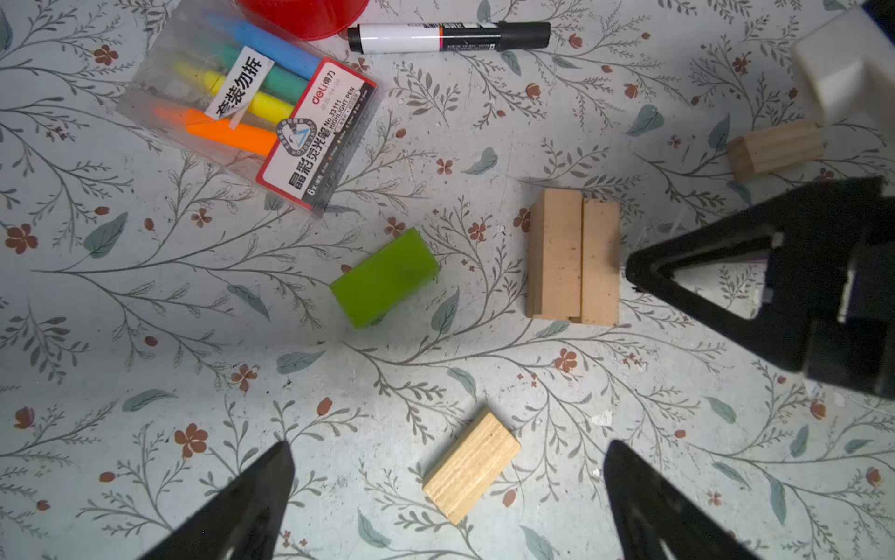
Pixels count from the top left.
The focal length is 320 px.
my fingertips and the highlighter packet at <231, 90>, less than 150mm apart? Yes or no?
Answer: No
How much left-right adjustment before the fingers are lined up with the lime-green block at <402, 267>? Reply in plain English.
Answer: Best guess: 25mm left.
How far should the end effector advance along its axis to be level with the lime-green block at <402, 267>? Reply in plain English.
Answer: About 111mm along the axis.
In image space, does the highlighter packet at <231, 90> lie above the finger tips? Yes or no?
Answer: Yes.
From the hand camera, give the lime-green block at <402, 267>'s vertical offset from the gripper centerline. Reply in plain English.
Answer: Target offset 10mm up.
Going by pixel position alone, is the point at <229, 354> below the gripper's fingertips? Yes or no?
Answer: No.
